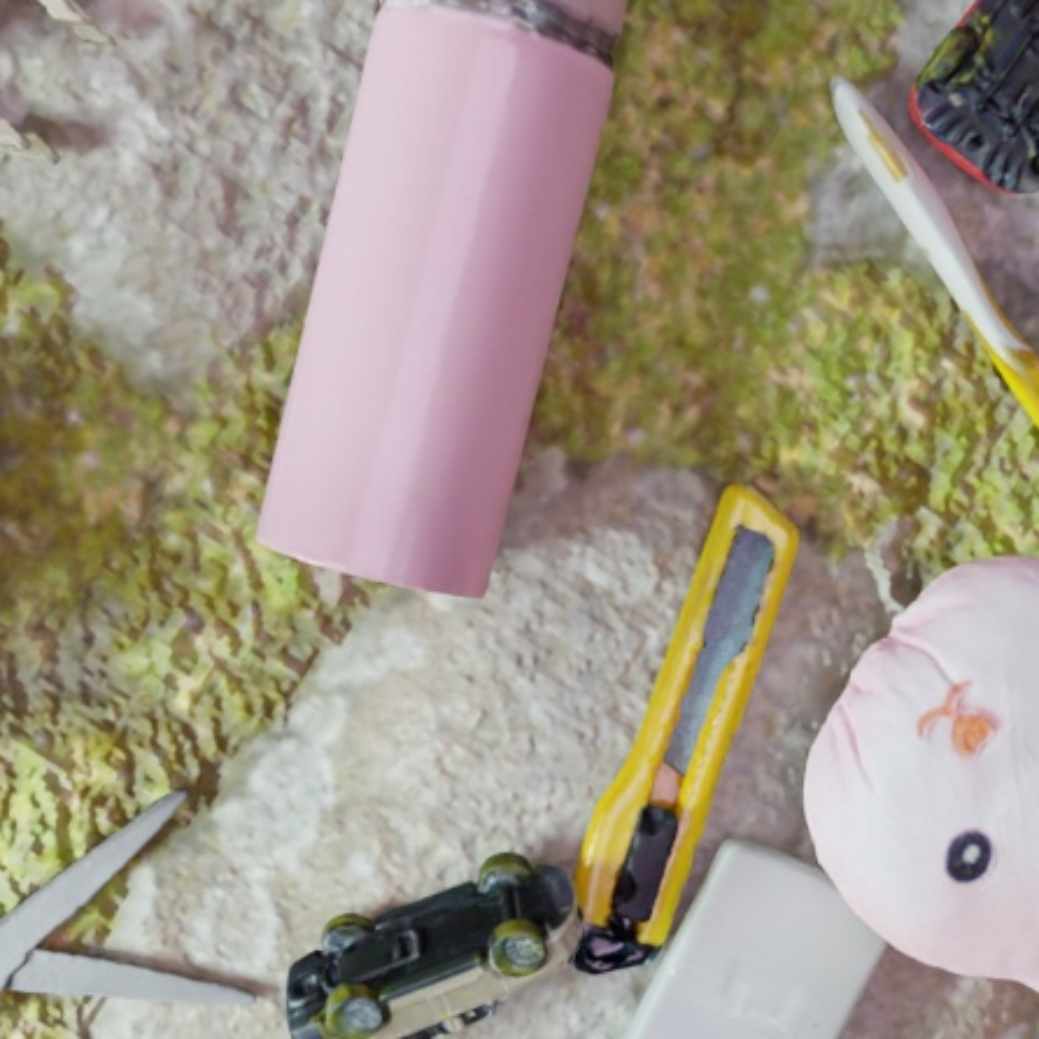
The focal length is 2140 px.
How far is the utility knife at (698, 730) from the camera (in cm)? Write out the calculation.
Opposite edges: (757, 491), (595, 973)
Real size across the line of sight ≈ 14.9 cm
Apparent size = sqrt((757 - 595)^2 + (973 - 491)^2) = 508 px
Depth = focal length * real size / apparent size = 2140 * 14.9 / 508 = 62.8 cm
